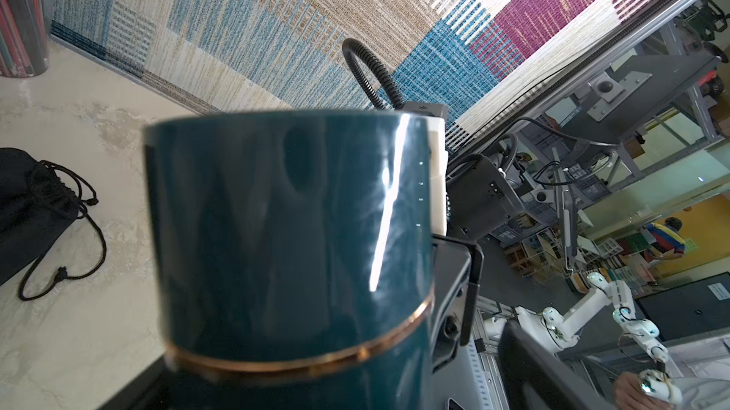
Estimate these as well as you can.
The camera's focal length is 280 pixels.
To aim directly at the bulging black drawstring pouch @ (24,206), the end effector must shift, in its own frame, down.
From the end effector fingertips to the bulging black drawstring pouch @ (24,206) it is 42.2 centimeters.
